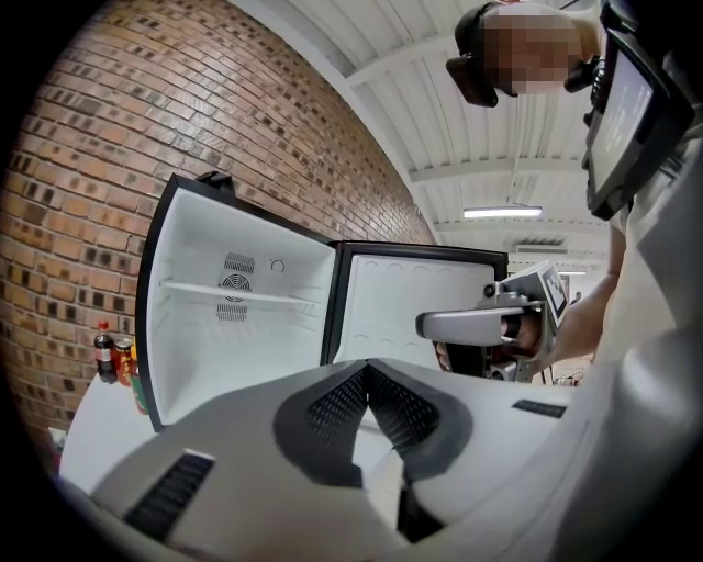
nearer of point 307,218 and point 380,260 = point 380,260
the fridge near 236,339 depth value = 36 cm
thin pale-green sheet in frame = no
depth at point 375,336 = 42 cm
